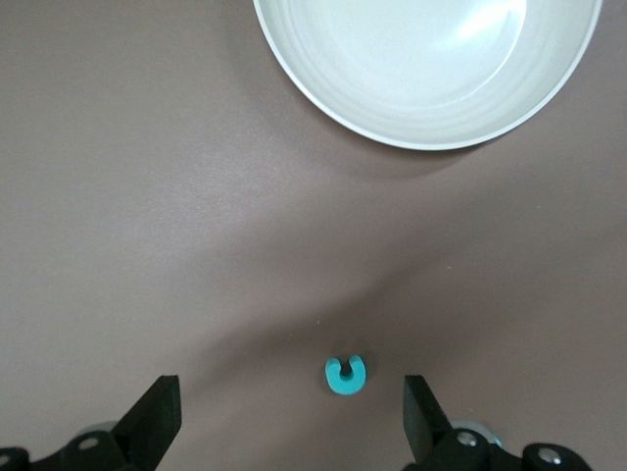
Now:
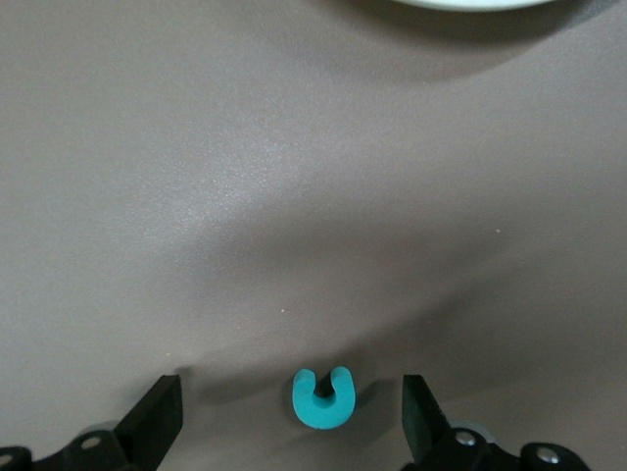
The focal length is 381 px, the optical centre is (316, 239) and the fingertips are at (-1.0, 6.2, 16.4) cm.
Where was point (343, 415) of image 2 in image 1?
[358, 385]
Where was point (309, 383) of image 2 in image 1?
[337, 367]
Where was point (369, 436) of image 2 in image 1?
[375, 398]
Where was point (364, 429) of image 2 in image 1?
[373, 393]
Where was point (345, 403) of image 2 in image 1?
[359, 378]
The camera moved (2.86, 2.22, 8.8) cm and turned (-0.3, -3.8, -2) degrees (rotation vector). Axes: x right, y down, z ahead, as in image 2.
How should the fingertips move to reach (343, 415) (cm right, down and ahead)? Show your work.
Match in image 1: (358, 385)
Lens distortion: small
Corrected for the turn = (358, 385) rotated by (0.3, 3.8, 2) degrees = (379, 386)
Disparity in x = 379 − 343 = 36 px
Pixels from centre = 379 − 316 = 63 px
Depth = (focal length × move right − pixels from centre × move ahead) ÷ disparity = (381 × 2.86 − 63 × 8.8) ÷ 36 = (1089.66 − 554.4) ÷ 36 = 535.26 ÷ 36 = 14.9 cm
Right of the camera = (x − centre x) × depth ÷ focal length = (343 − 316) × 14.9 ÷ 381 = 1.1 cm
Down from the camera = (y − centre y) × depth ÷ focal length = (415 − 239) × 14.9 ÷ 381 = 6.9 cm
Offset = (right, down, depth) − fingertips = (1.1, 6.9, 14.9) − (-1.0, 6.2, 16.4) = (2.1, 0.7, -1.5) cm
Between the fingers? maybe
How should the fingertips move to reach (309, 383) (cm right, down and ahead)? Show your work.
Match in image 1: (337, 367)
Lens distortion: small
Corrected for the turn = (337, 367) rotated by (0.3, 3.8, 2) degrees = (358, 367)
Disparity in x = 358 − 309 = 49 px
Pixels from centre = 358 − 316 = 42 px
Depth = (focal length × move right − pixels from centre × move ahead) ÷ disparity = (381 × 2.86 − 42 × 8.8) ÷ 49 = (1089.66 − 369.6) ÷ 49 = 720.06 ÷ 49 = 14.7 cm
Right of the camera = (x − centre x) × depth ÷ focal length = (309 − 316) × 14.7 ÷ 381 = -0.3 cm
Down from the camera = (y − centre y) × depth ÷ focal length = (383 − 239) × 14.7 ÷ 381 = 5.6 cm
Offset = (right, down, depth) − fingertips = (-0.3, 5.6, 14.7) − (-1.0, 6.2, 16.4) = (0.7, -0.6, -1.7) cm
Between the fingers? yes
